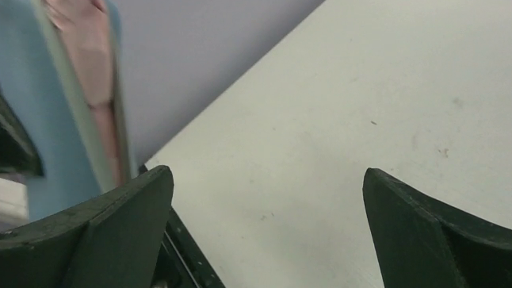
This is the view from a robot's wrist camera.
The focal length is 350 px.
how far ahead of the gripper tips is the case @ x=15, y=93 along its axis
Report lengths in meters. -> It's 0.042 m.
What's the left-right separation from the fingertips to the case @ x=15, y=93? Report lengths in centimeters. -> 12.6 cm to the left.
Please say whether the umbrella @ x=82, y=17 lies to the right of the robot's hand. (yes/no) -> No
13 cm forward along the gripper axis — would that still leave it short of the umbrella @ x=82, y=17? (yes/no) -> No
